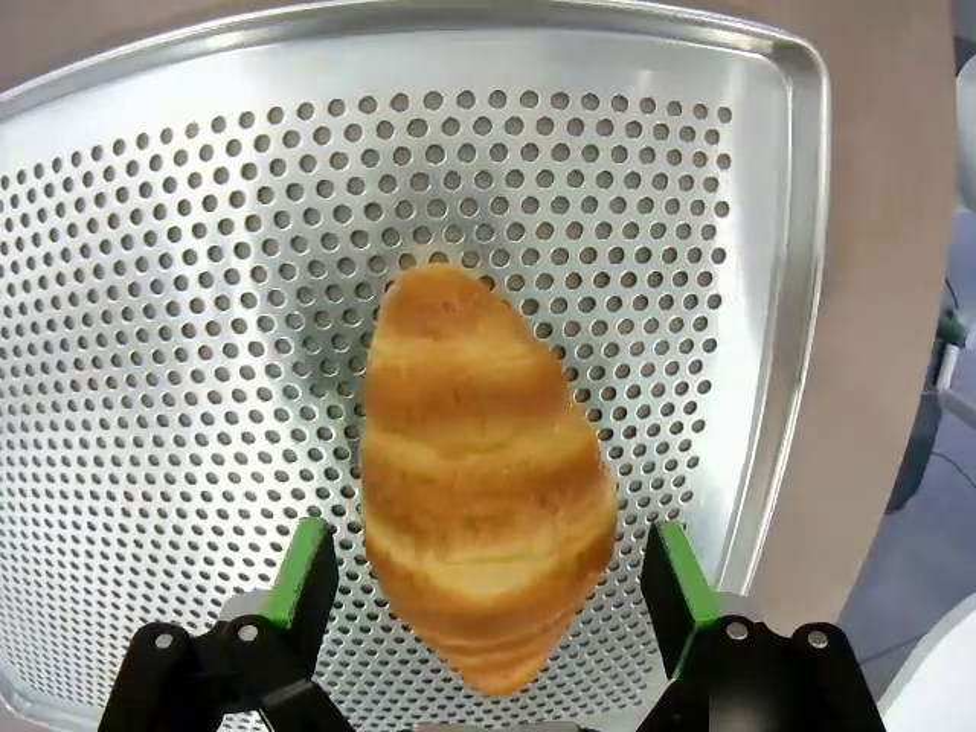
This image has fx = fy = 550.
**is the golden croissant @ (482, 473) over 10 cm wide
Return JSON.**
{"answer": false}

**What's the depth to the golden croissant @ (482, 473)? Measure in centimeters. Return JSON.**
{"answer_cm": 12.0}

